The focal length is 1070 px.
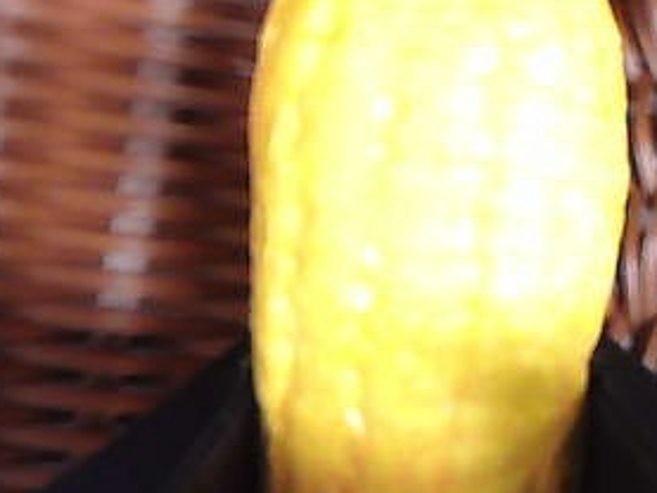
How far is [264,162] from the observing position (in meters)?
0.109

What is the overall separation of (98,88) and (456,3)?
0.319ft

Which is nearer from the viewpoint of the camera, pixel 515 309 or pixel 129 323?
pixel 515 309

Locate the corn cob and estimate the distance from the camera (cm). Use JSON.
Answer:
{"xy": [439, 285], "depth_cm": 10.5}

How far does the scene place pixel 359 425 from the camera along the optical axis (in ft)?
0.358

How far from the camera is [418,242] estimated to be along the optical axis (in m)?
0.104

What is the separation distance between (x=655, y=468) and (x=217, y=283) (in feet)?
0.352

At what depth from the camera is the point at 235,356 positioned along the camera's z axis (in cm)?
12.2

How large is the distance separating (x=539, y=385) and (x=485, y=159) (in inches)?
0.96

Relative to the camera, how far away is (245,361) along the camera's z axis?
0.122 meters

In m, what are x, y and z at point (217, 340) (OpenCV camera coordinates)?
(-0.019, 0.016, 0.192)

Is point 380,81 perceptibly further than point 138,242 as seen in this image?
No

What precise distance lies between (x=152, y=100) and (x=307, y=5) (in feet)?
0.279

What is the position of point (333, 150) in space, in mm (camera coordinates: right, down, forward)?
(0, -9, 104)

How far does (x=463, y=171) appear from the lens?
4.04 inches

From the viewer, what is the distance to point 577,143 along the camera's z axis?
4.17 inches

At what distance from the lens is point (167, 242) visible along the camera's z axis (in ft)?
0.619
